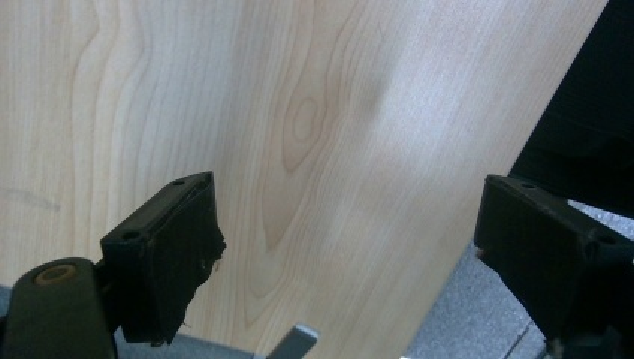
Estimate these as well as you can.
* **pixel 396,343 distance from lens:** 24 cm.
* **pixel 341,328 z distance from camera:** 24 cm.
* **pixel 527,106 camera range:** 18 cm.
* **shallower of pixel 536,211 and pixel 506,171:** Pixel 536,211.
* **distance between pixel 341,328 and pixel 396,343:** 4 cm.
* **depth reading for pixel 504,63:** 17 cm.
